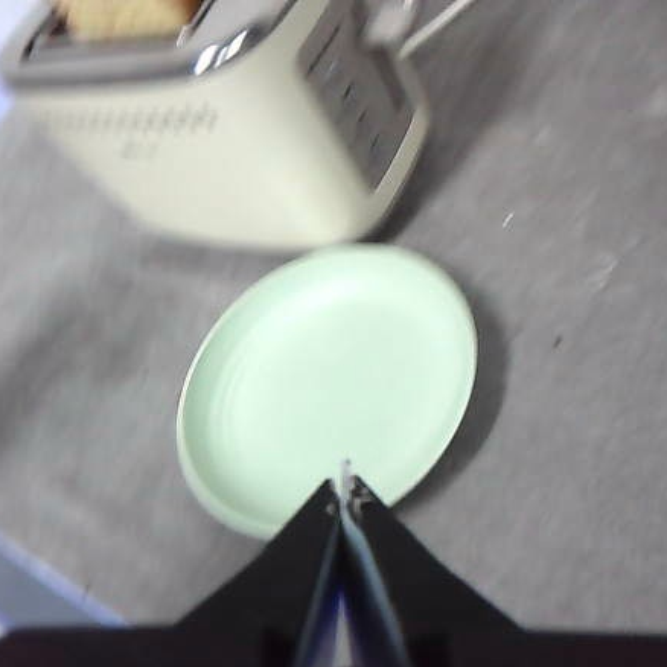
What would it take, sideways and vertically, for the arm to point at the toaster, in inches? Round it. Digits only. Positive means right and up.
[-2, 2]
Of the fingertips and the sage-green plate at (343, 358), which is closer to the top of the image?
The sage-green plate at (343, 358).
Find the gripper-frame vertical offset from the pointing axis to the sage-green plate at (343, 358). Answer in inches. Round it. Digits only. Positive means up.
-3
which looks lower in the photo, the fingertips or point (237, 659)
Point (237, 659).
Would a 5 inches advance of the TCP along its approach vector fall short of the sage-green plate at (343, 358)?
Yes.
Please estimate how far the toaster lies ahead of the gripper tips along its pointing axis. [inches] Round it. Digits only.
12
